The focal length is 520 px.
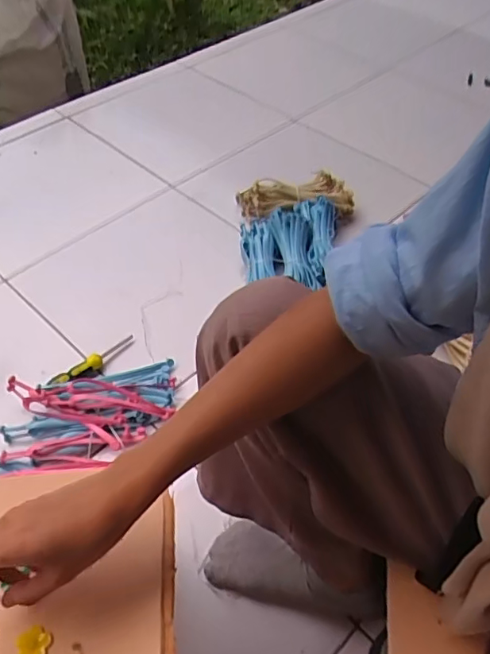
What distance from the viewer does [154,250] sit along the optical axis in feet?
3.28

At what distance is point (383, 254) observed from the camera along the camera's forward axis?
31.9 cm

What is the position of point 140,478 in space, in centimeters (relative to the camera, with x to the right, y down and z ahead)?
(-7.1, 10.3, 35.2)

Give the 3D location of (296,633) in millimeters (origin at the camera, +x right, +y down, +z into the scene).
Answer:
(60, 355, 588)

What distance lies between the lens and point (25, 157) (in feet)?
3.68

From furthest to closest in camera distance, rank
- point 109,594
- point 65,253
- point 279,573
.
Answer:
point 65,253 → point 279,573 → point 109,594

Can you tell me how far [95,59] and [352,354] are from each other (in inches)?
70.76

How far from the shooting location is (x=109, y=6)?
1.88 meters

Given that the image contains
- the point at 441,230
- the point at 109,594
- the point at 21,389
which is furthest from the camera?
the point at 21,389

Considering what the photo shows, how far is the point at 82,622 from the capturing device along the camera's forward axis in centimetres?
37.9

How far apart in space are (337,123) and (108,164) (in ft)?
1.86

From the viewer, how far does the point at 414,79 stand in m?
1.36

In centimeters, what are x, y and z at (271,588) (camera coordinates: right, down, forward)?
(3.0, 29.6, 57.8)

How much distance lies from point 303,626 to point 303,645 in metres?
0.02

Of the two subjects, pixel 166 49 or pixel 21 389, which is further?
pixel 166 49

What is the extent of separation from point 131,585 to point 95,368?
1.475ft

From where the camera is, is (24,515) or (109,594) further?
(109,594)

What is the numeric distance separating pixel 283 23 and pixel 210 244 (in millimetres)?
957

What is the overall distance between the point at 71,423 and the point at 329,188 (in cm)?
64.0

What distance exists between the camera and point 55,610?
38.3cm

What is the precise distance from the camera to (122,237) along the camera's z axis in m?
0.98

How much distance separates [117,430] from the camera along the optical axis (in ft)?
2.38

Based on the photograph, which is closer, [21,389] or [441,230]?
[441,230]
